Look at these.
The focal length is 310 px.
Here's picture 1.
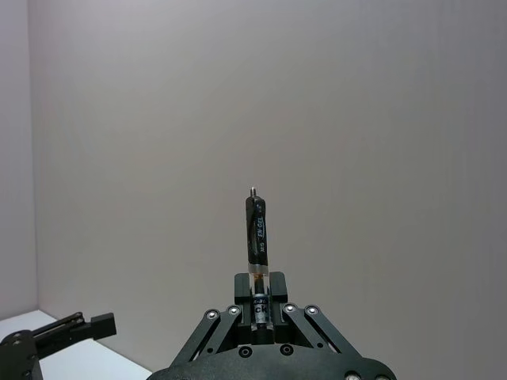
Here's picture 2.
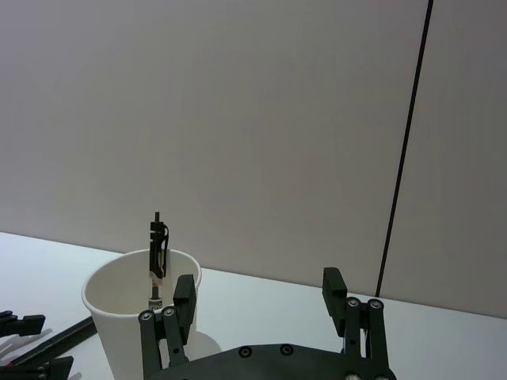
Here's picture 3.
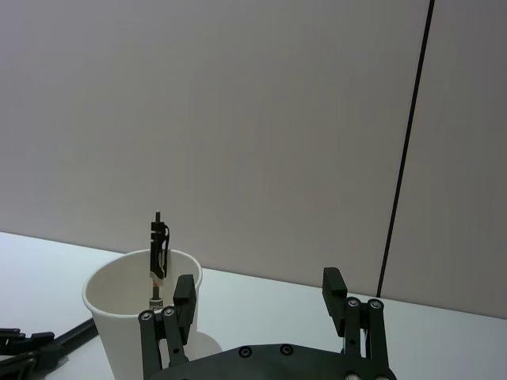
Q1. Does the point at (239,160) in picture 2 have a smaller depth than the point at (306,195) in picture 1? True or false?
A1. False

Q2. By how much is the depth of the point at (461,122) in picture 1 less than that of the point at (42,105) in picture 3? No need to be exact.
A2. 20 centimetres

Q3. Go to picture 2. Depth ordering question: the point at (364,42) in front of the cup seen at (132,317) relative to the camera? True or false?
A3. False

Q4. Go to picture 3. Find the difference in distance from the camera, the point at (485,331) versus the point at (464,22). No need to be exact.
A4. Roughly 7 centimetres

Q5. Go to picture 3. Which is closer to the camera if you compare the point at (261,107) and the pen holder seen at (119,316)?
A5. The pen holder seen at (119,316)

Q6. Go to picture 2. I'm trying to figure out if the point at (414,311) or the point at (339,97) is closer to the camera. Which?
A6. The point at (339,97)

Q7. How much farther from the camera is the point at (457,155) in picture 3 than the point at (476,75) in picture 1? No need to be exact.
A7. 8 centimetres

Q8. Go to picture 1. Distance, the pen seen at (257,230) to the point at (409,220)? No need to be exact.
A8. Roughly 17 centimetres

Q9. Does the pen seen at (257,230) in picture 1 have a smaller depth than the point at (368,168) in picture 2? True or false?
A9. True

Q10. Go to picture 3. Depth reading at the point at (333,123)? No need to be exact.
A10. Roughly 33 centimetres

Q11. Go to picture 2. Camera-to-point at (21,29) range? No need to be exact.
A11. Roughly 40 centimetres

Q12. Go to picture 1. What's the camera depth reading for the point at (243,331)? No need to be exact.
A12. Roughly 13 centimetres

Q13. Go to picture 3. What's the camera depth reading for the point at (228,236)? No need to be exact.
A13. Roughly 42 centimetres

